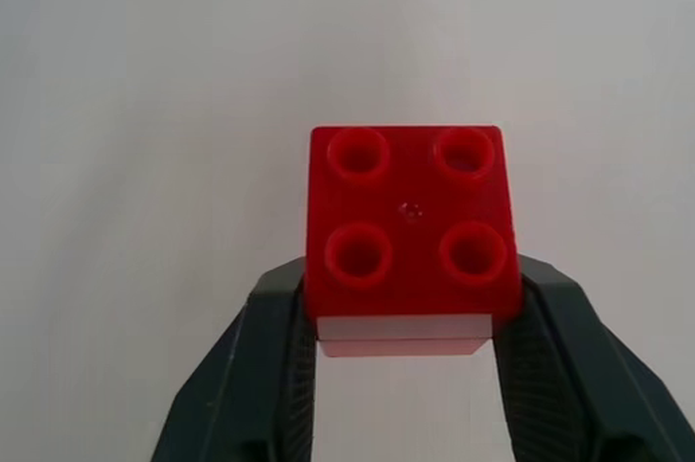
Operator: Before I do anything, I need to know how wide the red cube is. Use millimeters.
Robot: 31 mm
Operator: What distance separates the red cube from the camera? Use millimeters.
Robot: 80 mm
